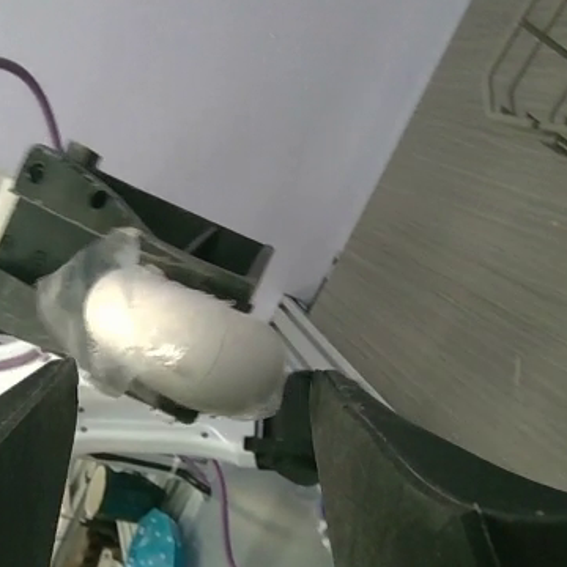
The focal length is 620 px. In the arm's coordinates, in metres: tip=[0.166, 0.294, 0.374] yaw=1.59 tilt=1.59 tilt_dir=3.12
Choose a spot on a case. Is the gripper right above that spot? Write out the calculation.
Case: pixel (169, 340)
Spot straight below the gripper: (190, 382)
Offset right in the picture ~ 0.010 m (measured in the arm's xy plane; from this camera angle, the point appears left of the landing spot)
Offset up in the picture ~ 0.002 m
Picture right, in the arm's axes = (cos(yaw), sin(yaw)) = (cos(1.59), sin(1.59)) = (-0.019, 1.000)
Picture up, in the arm's axes = (-sin(yaw), cos(yaw)) = (-1.000, -0.019)
Move = offset right * picture right + offset up * picture up = 0.010 * (-0.019, 1.000) + 0.002 * (-1.000, -0.019) = (-0.002, 0.010) m
Target = tip + move = (0.166, 0.294) + (-0.002, 0.010) = (0.164, 0.304) m
Length of the move = sqrt((-0.002)**2 + 0.010**2) = 0.010 m
Lined up (within 0.02 m)? 0.010 < 0.02, so yes
